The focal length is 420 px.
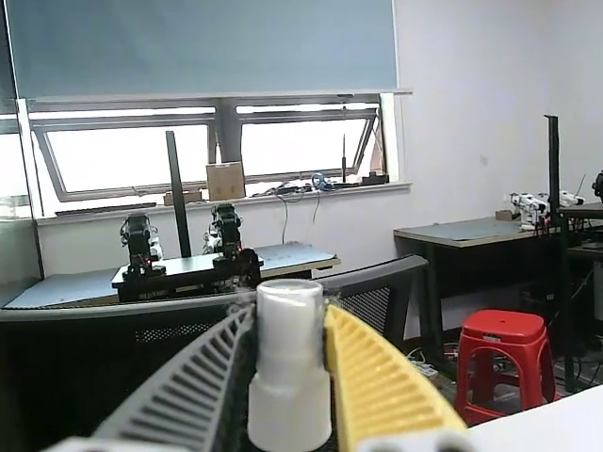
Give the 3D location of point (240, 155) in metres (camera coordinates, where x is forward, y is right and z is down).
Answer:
(1.969, -0.285, -0.334)

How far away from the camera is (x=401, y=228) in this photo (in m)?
2.132

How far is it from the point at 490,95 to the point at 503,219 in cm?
67.5

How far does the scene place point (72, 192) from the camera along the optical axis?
176.7 cm

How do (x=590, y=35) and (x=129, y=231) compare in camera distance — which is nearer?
(x=129, y=231)

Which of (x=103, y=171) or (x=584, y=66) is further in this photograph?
(x=584, y=66)

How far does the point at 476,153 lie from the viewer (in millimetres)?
2262

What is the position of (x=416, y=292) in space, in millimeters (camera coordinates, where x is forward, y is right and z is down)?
(2040, 550, 309)

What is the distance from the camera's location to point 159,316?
416 millimetres

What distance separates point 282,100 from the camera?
6.549 feet

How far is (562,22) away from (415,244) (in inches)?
58.71

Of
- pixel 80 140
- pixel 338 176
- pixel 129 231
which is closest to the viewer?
pixel 129 231

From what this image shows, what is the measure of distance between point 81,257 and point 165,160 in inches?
20.79

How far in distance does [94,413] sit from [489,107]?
233.3 cm

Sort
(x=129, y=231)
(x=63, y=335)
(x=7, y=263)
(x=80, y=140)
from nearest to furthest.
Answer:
(x=63, y=335)
(x=129, y=231)
(x=7, y=263)
(x=80, y=140)

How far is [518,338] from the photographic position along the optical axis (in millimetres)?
1391

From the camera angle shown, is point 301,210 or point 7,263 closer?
point 7,263

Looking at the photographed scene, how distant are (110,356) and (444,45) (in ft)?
7.322

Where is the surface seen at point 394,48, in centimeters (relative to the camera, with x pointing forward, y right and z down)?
(208.6, 45.0, -87.7)

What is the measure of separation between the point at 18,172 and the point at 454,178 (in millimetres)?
1974

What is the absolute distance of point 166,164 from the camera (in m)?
1.872

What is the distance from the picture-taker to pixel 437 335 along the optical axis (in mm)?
1951

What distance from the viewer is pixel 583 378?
5.703 feet
